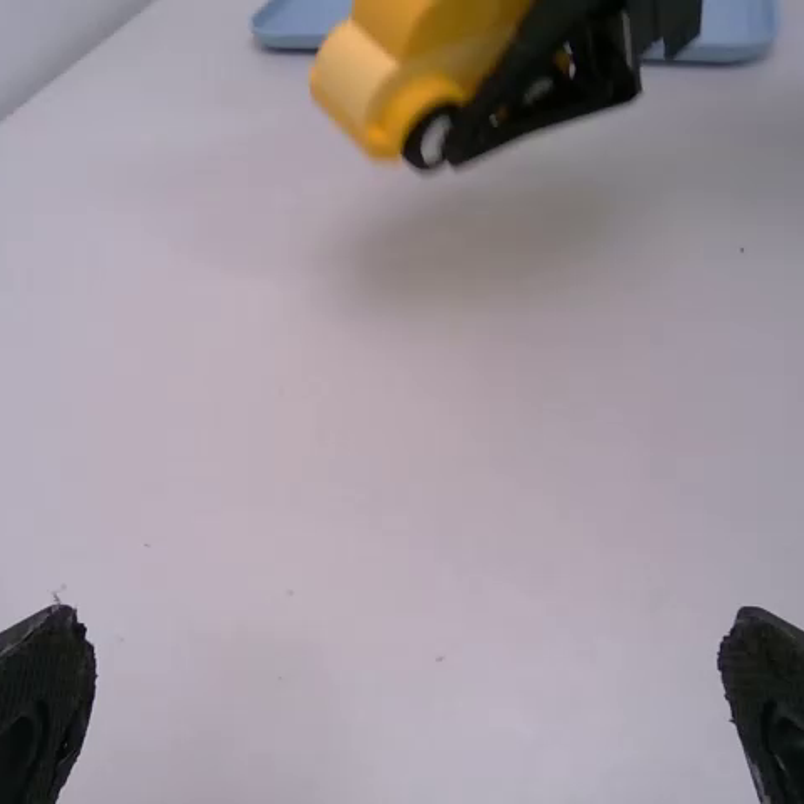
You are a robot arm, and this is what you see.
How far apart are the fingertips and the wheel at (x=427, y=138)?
20.2 cm.
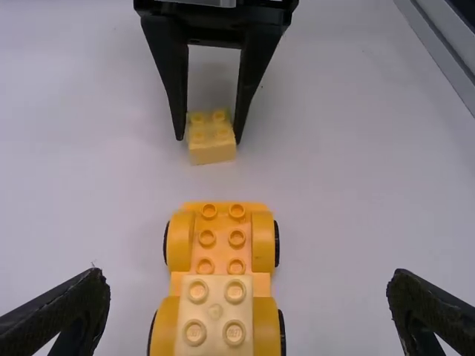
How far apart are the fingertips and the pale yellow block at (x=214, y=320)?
3.6 cm.
